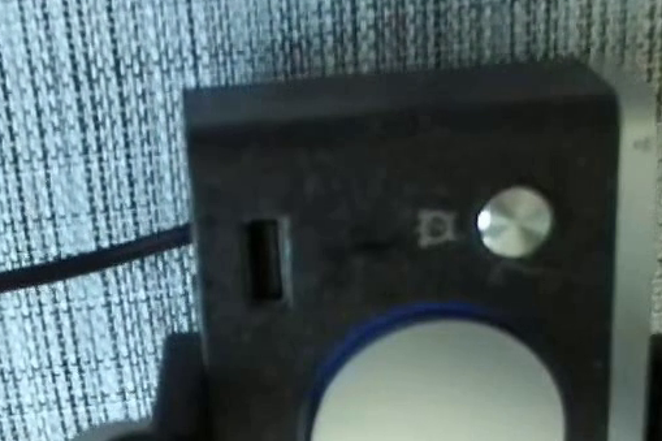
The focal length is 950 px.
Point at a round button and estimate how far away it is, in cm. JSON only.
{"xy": [440, 411], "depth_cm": 13.7}
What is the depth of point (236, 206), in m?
0.131
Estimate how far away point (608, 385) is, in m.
0.139
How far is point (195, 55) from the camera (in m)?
0.189
